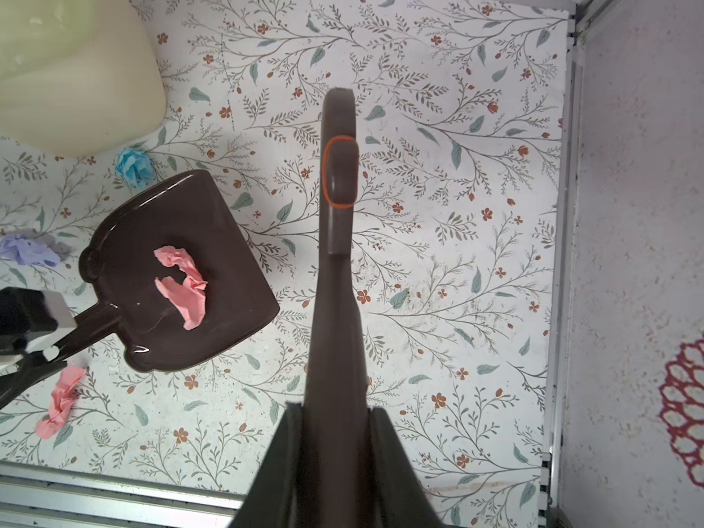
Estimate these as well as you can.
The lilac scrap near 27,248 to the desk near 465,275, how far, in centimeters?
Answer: 58.7 centimeters
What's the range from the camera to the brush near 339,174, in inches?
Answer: 5.3 inches
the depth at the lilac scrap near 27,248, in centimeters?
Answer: 36.3 centimeters
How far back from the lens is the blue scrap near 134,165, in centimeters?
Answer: 38.2 centimeters
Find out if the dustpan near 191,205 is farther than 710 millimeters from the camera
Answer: no
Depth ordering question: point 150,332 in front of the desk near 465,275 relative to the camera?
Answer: yes
